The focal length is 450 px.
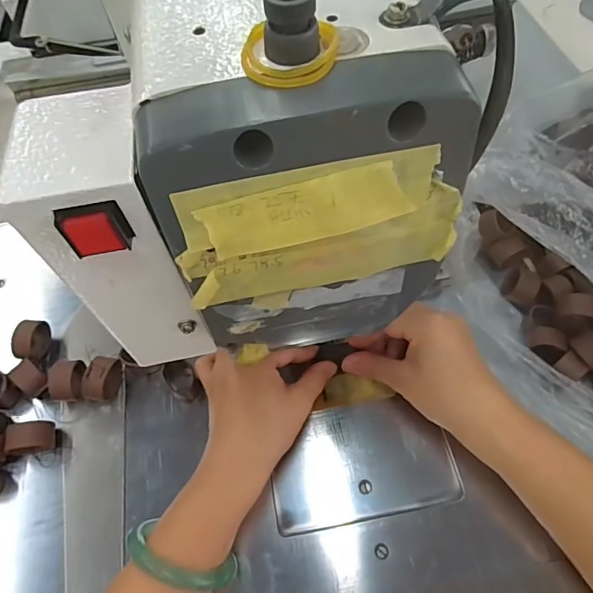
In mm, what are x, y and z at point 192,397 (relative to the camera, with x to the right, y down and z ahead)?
(-83, 81, 358)

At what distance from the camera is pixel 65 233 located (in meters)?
0.142

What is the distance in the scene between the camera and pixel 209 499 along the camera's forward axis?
0.884 feet

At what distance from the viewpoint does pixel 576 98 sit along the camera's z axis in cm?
39.0

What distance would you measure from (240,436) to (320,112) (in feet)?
0.687

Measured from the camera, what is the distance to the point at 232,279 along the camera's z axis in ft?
0.574

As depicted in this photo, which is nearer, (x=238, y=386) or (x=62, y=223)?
(x=62, y=223)

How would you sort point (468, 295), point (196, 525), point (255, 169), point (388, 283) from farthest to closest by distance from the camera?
1. point (468, 295)
2. point (196, 525)
3. point (388, 283)
4. point (255, 169)

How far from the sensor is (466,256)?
377 millimetres

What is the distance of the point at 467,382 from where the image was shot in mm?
283

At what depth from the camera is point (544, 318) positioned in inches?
14.02

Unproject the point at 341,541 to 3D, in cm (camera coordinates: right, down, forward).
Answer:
(3.1, 17.0, 31.1)

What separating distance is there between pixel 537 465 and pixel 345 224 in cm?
21.1

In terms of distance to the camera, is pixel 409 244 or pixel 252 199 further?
pixel 409 244

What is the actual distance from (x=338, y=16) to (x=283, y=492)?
11.22 inches

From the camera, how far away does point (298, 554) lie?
0.299 m

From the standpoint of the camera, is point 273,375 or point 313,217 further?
point 273,375

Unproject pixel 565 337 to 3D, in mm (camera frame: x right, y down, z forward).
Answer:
(199, 31, 331)

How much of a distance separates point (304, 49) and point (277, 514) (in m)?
0.283

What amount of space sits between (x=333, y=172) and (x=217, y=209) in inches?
1.58

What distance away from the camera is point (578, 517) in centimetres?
26.2

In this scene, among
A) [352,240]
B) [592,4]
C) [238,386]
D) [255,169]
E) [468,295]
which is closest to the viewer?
[255,169]

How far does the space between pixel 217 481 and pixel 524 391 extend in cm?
23.5
